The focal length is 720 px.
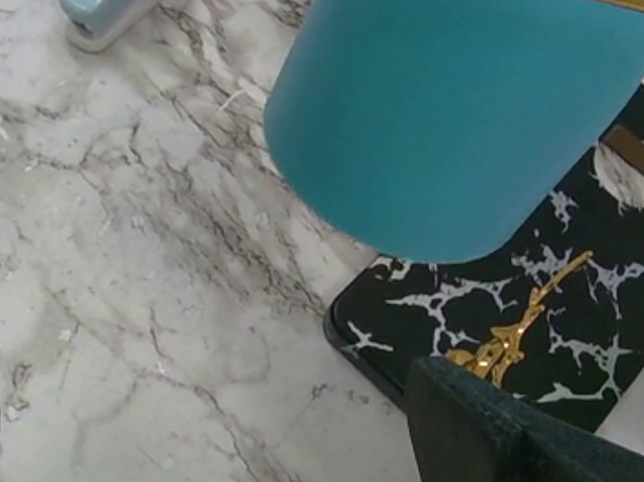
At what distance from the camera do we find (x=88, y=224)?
376mm

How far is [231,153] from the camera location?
41.3 cm

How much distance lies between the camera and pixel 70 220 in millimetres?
374

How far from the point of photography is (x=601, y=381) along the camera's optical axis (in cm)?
38.3

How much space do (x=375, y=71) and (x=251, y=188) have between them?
0.25 meters

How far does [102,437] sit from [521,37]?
0.890 feet

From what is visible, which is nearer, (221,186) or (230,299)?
(230,299)

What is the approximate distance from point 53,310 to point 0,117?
0.12 m

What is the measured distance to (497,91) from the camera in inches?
6.05

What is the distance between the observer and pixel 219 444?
344 mm

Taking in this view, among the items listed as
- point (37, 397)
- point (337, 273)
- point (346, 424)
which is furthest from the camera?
point (337, 273)

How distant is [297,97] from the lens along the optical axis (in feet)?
0.59

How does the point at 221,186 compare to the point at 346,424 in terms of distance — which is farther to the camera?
the point at 221,186

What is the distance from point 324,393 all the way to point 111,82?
21.8 cm

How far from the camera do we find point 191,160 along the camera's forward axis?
1.330ft

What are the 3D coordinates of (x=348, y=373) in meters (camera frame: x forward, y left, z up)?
(0.374, -0.013, -0.069)

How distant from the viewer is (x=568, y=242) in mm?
414

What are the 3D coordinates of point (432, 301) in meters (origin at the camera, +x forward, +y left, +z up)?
(0.380, -0.056, -0.031)

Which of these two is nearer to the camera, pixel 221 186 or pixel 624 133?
pixel 221 186

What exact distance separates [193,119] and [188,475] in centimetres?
20.2

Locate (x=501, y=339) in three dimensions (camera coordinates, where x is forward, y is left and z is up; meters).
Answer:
(0.322, -0.077, -0.043)

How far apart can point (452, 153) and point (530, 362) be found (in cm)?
24.0

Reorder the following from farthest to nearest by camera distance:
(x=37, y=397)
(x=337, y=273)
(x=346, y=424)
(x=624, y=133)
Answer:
(x=624, y=133), (x=337, y=273), (x=346, y=424), (x=37, y=397)
